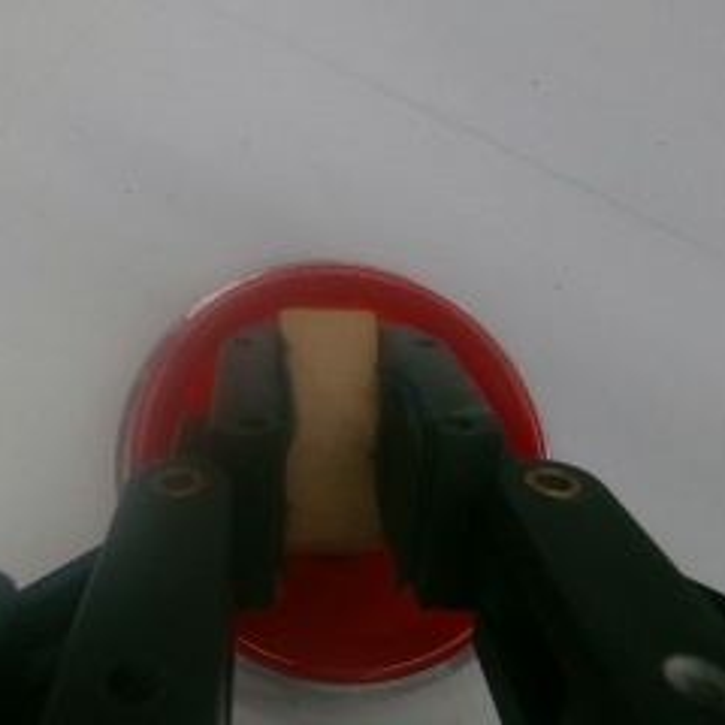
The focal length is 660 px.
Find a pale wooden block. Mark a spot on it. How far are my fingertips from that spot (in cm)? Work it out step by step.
Where the fingertips would meet: at (325, 400), depth ≈ 11.2 cm
Pale wooden block: at (330, 439), depth ≈ 9.3 cm
Ahead = object depth - fingertip depth = 9.3 - 11.2 = -1.9 cm
Right of the fingertips ≈ -0.1 cm
Down from the fingertips ≈ 0.4 cm
Straight-line distance = √(ahead² + right² + down²) = √((-1.9)² + (-0.1)² + 0.4²) = 1.9 cm
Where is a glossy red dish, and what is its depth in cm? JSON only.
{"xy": [333, 620], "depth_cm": 10.8}
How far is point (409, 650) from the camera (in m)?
0.107
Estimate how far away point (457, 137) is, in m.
0.164
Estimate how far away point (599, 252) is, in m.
0.156
